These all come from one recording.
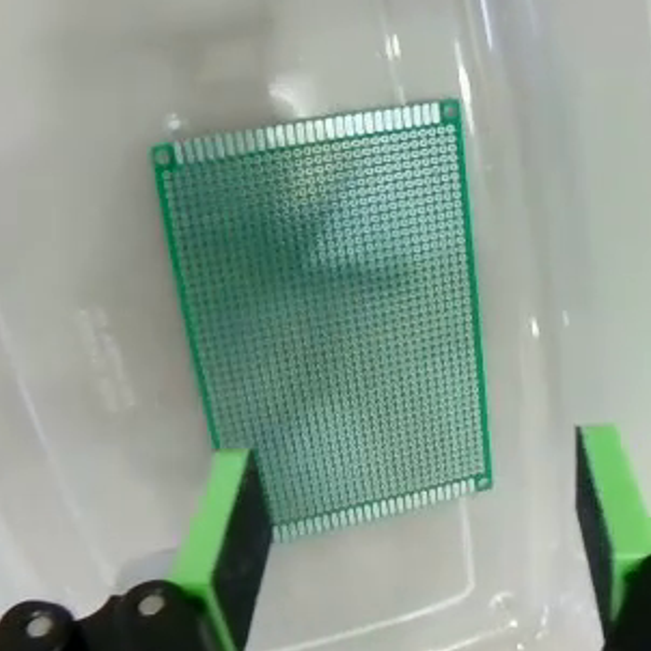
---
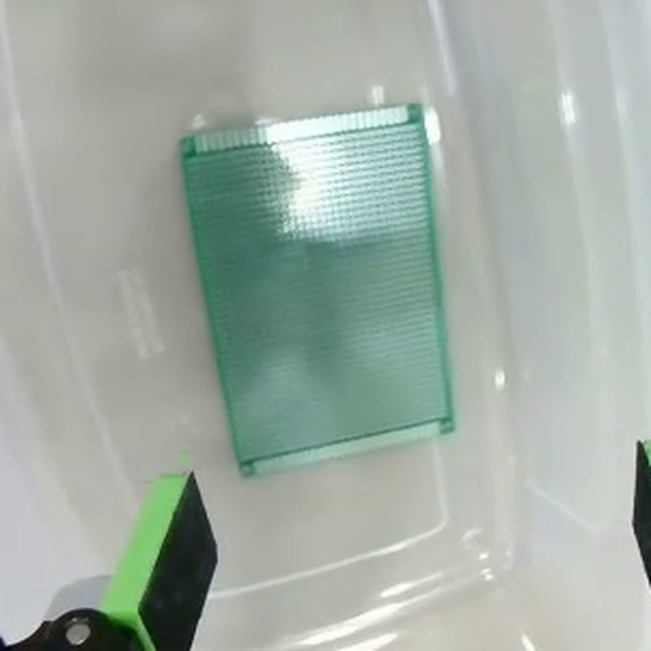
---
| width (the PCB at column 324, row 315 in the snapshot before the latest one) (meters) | 0.081 |
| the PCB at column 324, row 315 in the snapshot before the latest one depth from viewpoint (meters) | 0.212 |
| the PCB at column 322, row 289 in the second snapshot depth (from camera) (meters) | 0.266 |
